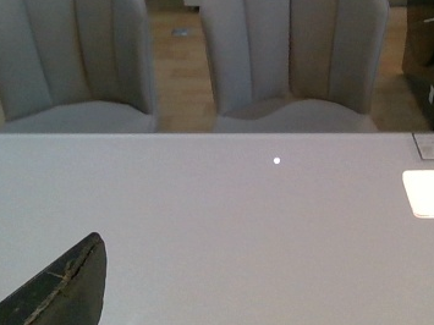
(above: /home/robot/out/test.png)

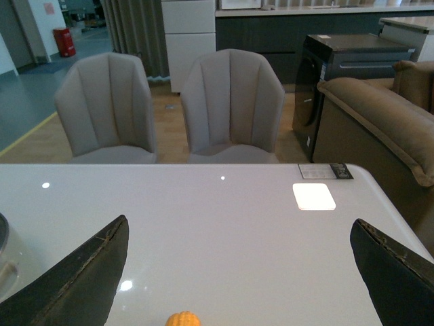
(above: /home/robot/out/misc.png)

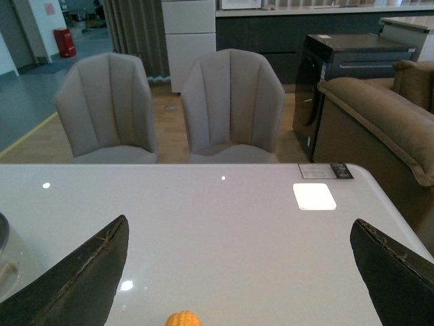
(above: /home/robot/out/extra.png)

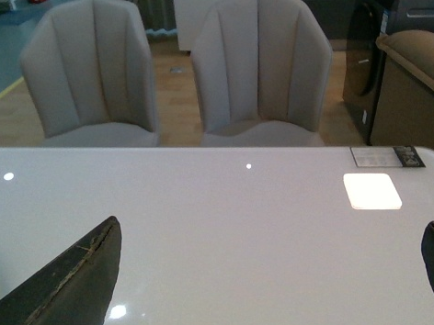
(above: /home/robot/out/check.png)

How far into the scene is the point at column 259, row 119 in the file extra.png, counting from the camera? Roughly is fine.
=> 1.23 meters
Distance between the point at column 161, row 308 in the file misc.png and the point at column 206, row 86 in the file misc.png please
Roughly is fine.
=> 0.96 meters
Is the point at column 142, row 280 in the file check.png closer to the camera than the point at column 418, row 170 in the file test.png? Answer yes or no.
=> yes
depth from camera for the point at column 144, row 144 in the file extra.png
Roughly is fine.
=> 1.30 meters
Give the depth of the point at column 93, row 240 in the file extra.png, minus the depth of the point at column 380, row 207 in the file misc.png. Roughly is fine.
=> -0.55 meters
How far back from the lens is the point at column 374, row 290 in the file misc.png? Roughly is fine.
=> 0.09 meters
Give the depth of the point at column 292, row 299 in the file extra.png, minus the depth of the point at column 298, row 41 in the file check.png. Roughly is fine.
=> -0.69 meters
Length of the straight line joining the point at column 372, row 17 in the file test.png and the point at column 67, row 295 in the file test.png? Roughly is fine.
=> 1.14 meters
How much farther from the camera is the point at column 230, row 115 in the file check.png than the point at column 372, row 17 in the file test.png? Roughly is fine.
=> 0.23 meters
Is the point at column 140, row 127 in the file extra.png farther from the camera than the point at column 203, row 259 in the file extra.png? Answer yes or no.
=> yes
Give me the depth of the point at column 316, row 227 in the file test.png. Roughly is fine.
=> 0.61 meters
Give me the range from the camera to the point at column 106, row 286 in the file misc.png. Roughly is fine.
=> 0.08 meters
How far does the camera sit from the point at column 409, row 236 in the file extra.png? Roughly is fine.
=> 0.56 meters
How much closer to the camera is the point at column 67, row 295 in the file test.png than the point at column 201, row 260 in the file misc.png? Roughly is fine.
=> 0.42 meters
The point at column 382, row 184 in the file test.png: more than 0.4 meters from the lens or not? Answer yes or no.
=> yes
